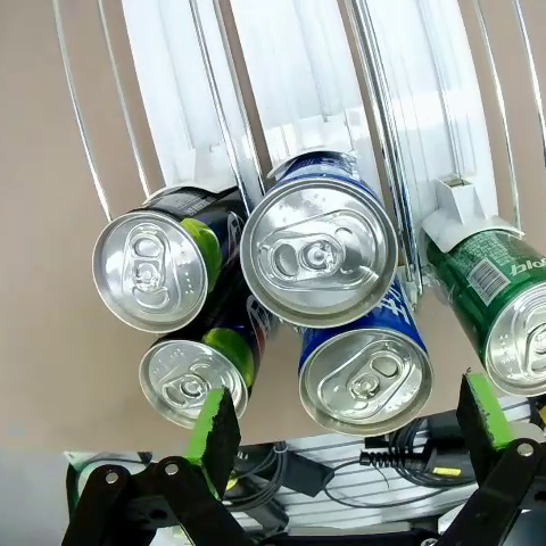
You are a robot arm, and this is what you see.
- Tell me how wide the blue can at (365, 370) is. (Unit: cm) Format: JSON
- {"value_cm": 5.0}
